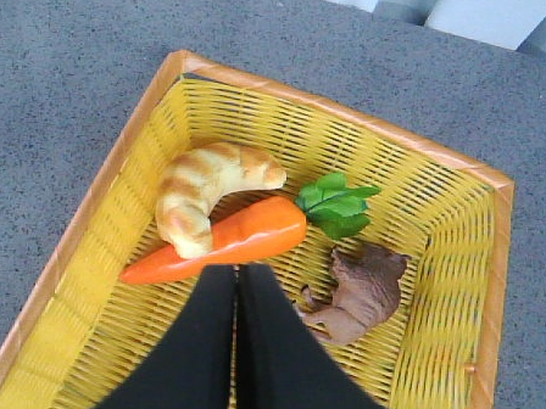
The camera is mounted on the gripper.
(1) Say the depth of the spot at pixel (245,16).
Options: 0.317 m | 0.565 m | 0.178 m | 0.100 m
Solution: 0.565 m
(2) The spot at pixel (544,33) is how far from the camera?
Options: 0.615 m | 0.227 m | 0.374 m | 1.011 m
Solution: 0.615 m
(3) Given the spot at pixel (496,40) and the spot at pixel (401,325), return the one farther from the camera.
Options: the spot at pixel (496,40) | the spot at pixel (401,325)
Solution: the spot at pixel (496,40)
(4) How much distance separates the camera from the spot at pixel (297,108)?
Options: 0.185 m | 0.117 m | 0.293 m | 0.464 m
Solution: 0.464 m
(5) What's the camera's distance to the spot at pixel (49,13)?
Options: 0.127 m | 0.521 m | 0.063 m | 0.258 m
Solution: 0.521 m
